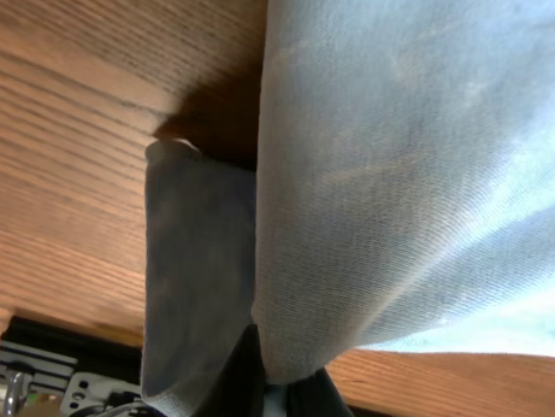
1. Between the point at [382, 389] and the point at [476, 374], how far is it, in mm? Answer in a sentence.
I get 78mm.
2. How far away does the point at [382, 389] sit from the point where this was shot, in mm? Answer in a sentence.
I'd say 339mm.
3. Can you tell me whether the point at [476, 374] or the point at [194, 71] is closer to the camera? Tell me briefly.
Closer: the point at [194, 71]
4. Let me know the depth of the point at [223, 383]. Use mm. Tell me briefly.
65mm or so.
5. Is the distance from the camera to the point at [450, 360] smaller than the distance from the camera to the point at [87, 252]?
No
